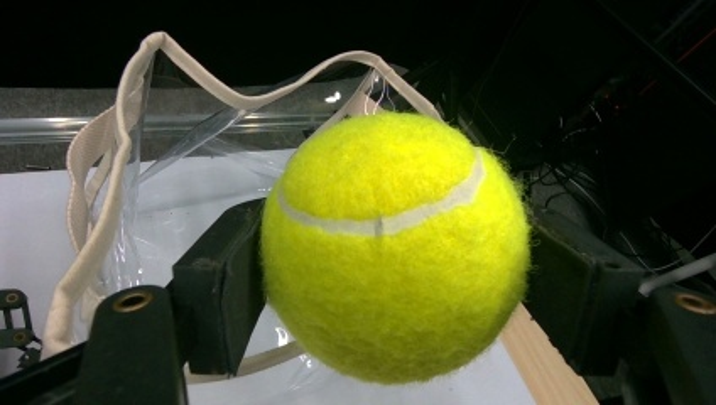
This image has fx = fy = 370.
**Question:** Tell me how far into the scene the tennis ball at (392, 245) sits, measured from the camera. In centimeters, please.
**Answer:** 6.5

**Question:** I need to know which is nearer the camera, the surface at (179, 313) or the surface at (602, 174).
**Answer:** surface at (179, 313)

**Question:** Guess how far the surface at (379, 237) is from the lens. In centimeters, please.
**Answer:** 6.5

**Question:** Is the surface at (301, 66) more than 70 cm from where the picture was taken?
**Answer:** Yes.

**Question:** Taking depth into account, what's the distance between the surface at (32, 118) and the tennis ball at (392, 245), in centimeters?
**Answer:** 143.7

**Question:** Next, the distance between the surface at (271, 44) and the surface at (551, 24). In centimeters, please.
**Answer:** 90.4

